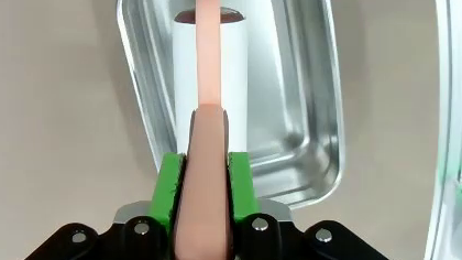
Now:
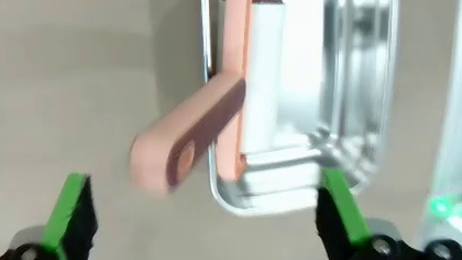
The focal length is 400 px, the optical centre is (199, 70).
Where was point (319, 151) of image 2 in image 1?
[295, 156]
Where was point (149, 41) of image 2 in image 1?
[110, 69]
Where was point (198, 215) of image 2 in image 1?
hidden
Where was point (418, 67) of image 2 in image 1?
[397, 58]
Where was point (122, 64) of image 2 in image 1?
[91, 92]
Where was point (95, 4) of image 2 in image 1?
[58, 43]
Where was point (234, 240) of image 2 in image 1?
hidden
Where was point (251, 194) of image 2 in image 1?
hidden
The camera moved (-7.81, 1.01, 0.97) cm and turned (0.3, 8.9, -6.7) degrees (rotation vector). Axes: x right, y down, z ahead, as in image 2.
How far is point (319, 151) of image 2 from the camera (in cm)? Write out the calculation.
Same point in image 1: (295, 156)
Lens distortion: too large to triangulate
Estimated depth ≈ 31.4 cm
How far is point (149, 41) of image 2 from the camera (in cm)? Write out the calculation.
Same point in image 1: (110, 69)
Lens distortion: small
Without the rotation = (110, 69) rotated by (-0.3, -8.9, 6.7) degrees = (43, 56)
Disparity in x = 43 - 149 = -106 px
Pixels from centre = 43 - 199 = -156 px
Depth = (focal length × move right - pixels from centre × move ahead) / disparity = (400 × (-7.81) - (-156) × 0.97) / (-106) = (-3124 - (-151.32)) / (-106) = -2972.68 / (-106) = 28.0 cm
